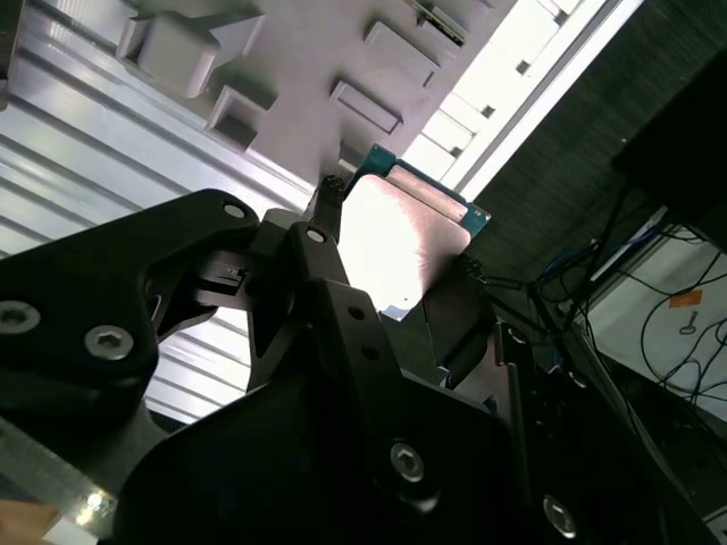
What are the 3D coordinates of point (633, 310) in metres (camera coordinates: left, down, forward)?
(-0.802, 0.119, 1.320)

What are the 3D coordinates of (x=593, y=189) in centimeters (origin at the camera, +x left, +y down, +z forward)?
(-65.1, -22.8, 125.8)

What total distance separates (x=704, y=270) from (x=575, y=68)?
120.3cm

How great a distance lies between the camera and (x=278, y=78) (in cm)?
33.9

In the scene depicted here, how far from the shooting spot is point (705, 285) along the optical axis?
4.137ft

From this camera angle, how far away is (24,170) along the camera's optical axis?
38.7 cm

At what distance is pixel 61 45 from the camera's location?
33.4 cm

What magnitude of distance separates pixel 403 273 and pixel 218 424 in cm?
9.6

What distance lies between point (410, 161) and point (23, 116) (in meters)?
0.319

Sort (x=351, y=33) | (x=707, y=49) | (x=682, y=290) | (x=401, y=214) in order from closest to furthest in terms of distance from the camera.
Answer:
1. (x=401, y=214)
2. (x=351, y=33)
3. (x=707, y=49)
4. (x=682, y=290)

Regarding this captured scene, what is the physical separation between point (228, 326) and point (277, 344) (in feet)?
1.336

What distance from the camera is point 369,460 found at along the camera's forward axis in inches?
2.35

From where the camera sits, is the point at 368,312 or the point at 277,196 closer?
the point at 368,312

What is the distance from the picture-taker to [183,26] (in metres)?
0.199

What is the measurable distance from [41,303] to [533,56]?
0.363 metres

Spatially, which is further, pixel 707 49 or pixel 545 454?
pixel 707 49

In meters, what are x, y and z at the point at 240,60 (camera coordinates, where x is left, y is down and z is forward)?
(0.090, -0.156, 0.333)

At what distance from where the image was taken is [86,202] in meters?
0.404

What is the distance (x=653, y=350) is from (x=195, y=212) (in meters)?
1.646

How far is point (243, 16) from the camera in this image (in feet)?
0.944

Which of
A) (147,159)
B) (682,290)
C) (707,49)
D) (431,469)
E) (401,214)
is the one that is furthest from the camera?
(682,290)

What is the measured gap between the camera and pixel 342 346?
0.076 m

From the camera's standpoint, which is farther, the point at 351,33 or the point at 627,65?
the point at 627,65
